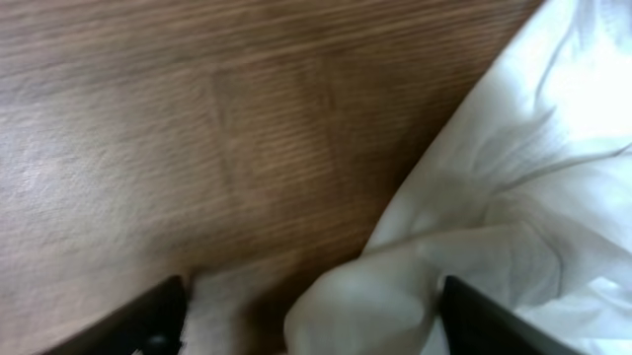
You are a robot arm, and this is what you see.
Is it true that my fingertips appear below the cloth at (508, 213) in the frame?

Yes.

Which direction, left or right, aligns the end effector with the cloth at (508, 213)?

Right.

